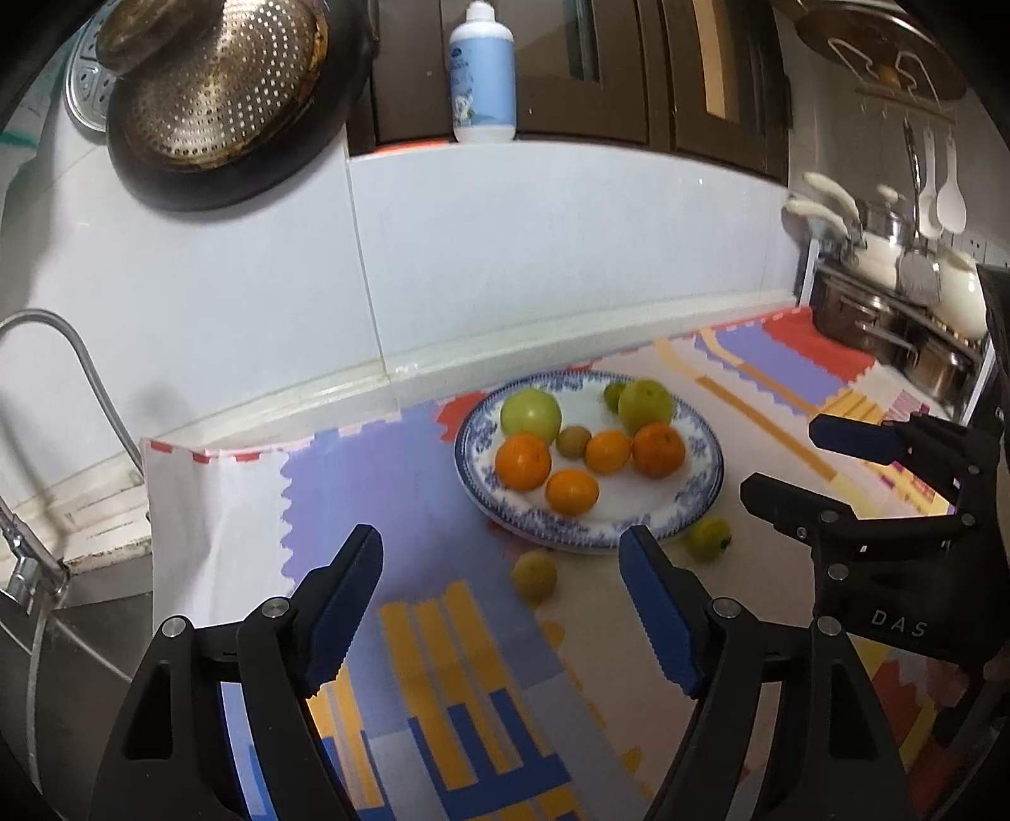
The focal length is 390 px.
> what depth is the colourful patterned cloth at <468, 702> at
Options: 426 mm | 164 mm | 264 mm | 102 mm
164 mm
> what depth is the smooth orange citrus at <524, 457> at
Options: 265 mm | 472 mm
265 mm
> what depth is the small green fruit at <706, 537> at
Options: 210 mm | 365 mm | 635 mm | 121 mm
210 mm
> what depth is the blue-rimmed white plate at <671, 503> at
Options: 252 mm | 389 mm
252 mm
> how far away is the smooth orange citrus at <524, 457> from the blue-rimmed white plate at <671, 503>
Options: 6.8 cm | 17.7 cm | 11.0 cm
11.0 cm
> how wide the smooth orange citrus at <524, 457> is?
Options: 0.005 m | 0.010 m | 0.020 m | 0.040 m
0.040 m
